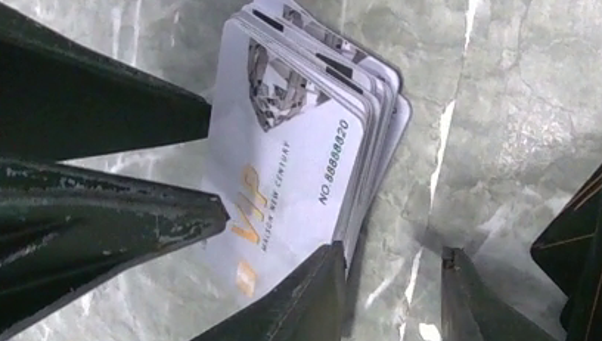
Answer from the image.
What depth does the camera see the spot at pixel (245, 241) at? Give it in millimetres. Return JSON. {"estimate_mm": 198}
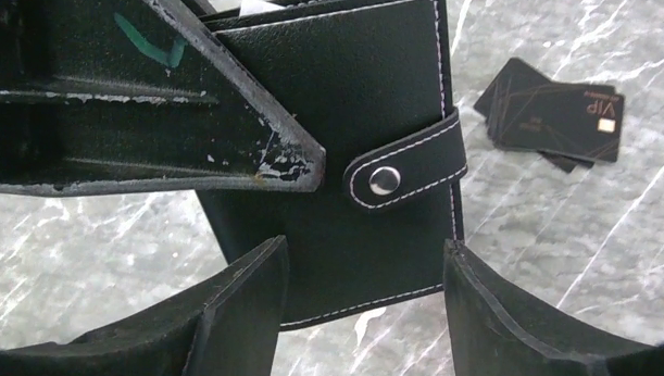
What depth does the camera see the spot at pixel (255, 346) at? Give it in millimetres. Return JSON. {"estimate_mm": 117}
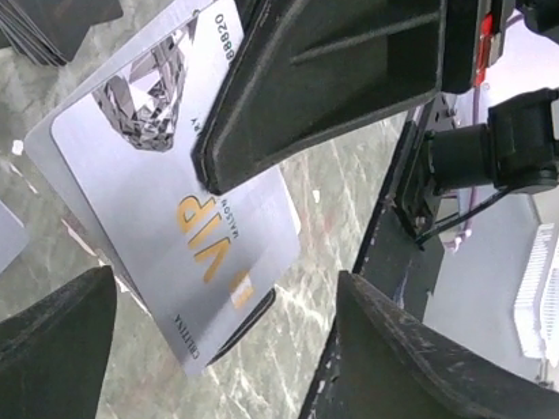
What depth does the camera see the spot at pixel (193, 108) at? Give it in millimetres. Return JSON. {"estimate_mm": 132}
